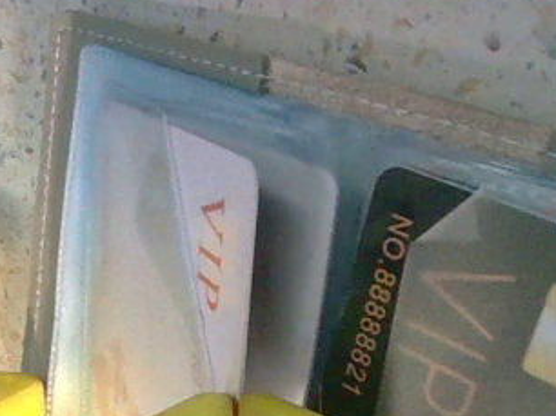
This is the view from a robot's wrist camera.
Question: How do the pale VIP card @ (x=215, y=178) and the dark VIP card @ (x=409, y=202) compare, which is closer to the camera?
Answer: Looking at the pale VIP card @ (x=215, y=178) and the dark VIP card @ (x=409, y=202), what sits nearer the lens is the dark VIP card.

